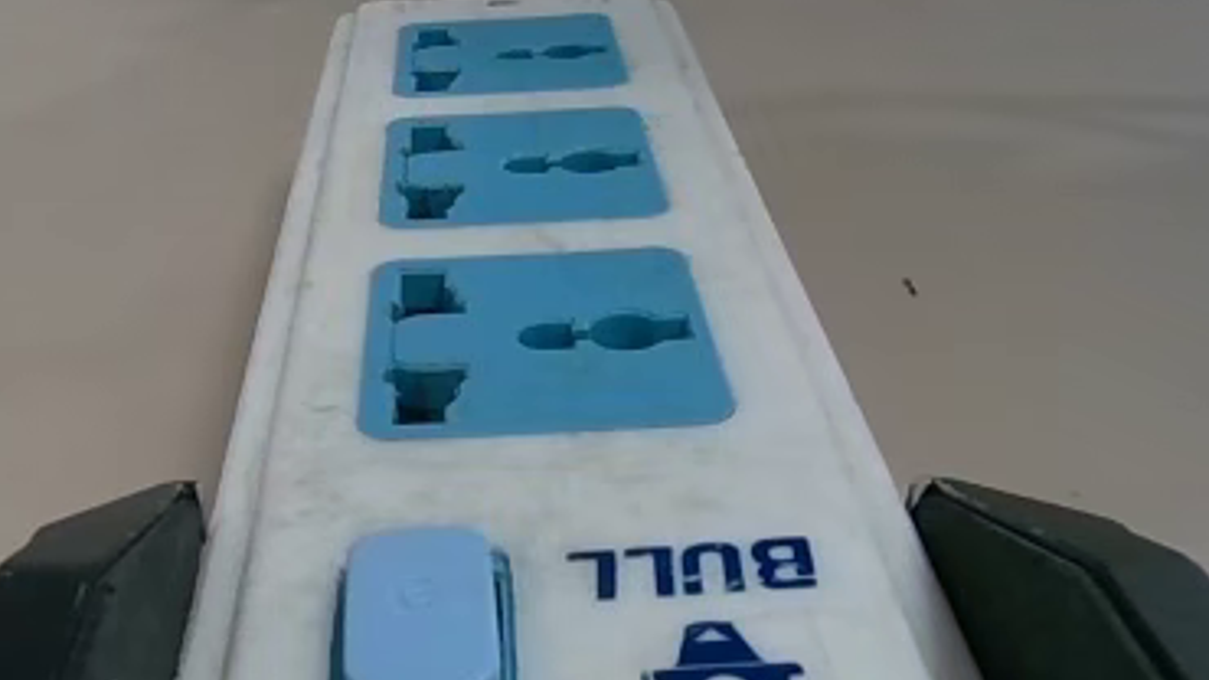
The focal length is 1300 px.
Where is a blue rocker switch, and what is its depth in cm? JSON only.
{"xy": [419, 658], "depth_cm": 8.4}
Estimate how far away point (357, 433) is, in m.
0.112
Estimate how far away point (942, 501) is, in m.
0.095
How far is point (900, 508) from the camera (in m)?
0.099
